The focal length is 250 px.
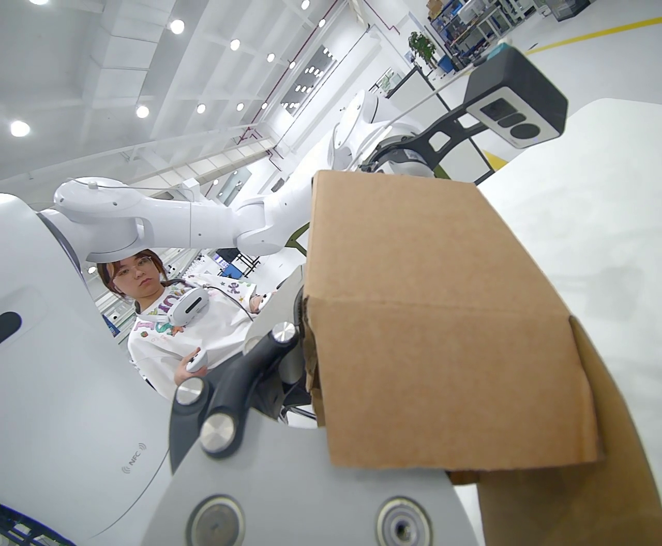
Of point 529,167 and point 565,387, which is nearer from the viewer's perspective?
point 565,387

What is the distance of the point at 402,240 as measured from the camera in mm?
93

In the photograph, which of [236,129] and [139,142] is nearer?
[139,142]

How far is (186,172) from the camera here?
5263 mm

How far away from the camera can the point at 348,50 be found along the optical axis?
4.986 metres

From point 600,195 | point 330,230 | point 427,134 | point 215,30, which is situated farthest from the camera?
point 215,30

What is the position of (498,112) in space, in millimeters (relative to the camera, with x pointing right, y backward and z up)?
(112, -157, 96)

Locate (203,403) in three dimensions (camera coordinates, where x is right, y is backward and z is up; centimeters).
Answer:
(-3.5, -6.5, -4.0)

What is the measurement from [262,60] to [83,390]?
6.892 metres

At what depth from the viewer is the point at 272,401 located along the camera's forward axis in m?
0.076

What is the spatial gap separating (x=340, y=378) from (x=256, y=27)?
6.532 metres

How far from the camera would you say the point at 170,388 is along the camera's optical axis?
710 millimetres

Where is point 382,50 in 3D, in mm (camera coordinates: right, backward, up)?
(1026, -4701, 4078)

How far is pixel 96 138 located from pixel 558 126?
594.0 centimetres

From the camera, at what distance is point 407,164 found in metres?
0.223

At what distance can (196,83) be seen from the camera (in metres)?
4.594

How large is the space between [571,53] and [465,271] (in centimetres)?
255.4

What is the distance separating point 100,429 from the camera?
27.9cm

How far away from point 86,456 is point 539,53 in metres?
3.221

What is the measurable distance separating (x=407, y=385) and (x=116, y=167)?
6103 millimetres

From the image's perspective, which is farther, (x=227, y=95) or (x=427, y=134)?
(x=227, y=95)

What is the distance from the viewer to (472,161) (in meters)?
1.155

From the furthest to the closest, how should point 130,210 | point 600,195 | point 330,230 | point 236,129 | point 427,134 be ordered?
point 236,129, point 130,210, point 600,195, point 427,134, point 330,230
